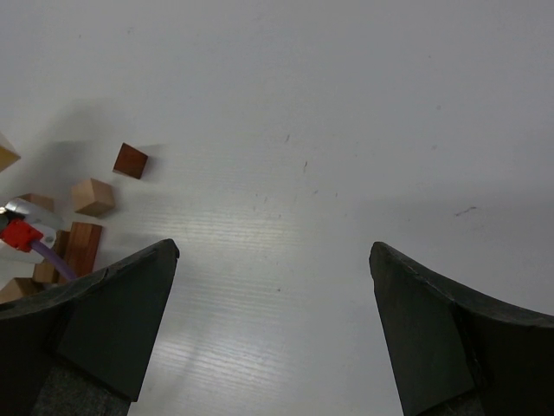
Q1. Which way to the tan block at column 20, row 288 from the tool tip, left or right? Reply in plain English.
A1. My answer: left.

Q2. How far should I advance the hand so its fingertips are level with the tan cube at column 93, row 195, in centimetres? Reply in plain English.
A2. 15.9 cm.

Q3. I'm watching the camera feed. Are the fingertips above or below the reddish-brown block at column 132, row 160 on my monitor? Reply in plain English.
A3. In the picture, the fingertips are below the reddish-brown block at column 132, row 160.

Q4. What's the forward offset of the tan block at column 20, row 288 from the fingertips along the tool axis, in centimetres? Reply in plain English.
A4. 8.2 cm forward.

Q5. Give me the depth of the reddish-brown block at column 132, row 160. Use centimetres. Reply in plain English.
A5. That's 37.3 cm.

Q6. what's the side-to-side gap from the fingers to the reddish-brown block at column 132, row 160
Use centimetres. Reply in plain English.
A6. I'd say 16.4 cm to the left.

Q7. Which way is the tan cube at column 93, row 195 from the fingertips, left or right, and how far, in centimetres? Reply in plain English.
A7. Just about 20.1 cm to the left.

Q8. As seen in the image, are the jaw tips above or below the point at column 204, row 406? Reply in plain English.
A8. The jaw tips appear above the point at column 204, row 406 in the image.

